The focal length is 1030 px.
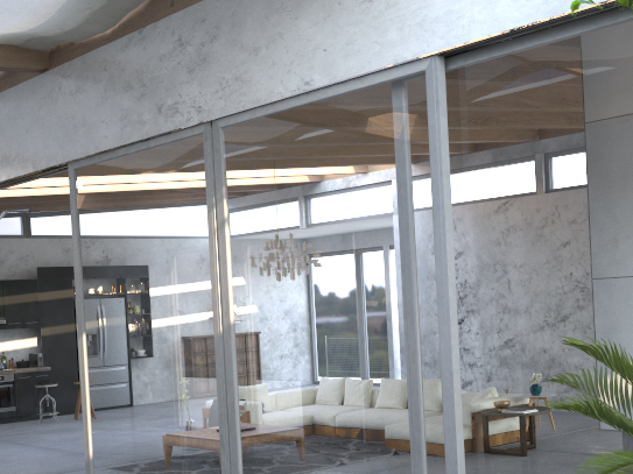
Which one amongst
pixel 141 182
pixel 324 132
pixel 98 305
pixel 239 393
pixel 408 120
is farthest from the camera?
pixel 98 305

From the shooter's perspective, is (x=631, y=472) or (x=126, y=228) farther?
(x=126, y=228)

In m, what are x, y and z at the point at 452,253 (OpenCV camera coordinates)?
(0.62, 0.07, 4.64)

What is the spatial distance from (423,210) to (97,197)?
124 inches

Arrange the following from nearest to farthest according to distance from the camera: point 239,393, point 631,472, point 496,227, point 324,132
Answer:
point 631,472
point 496,227
point 324,132
point 239,393

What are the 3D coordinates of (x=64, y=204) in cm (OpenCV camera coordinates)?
(-411, -52, 1740)

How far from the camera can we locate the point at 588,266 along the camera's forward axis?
4124mm

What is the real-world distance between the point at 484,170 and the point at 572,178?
1.60 feet

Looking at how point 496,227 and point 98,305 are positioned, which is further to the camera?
point 98,305

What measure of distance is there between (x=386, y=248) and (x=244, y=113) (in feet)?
4.50

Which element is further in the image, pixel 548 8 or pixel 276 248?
pixel 276 248

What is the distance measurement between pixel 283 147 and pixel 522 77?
62.3 inches

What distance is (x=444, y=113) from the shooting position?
15.3 ft

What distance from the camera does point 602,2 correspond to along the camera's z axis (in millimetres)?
3959

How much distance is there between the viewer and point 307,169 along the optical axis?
5415 millimetres

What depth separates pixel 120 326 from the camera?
275 inches

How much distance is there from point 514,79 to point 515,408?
4.65 ft

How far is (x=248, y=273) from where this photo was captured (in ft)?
19.1

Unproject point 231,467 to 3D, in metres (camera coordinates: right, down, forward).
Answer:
(-0.49, 1.34, 5.96)

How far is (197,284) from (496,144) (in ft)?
7.81

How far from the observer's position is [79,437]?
14.2m

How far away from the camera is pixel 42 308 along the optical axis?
57.4ft

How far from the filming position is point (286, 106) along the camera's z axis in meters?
5.54
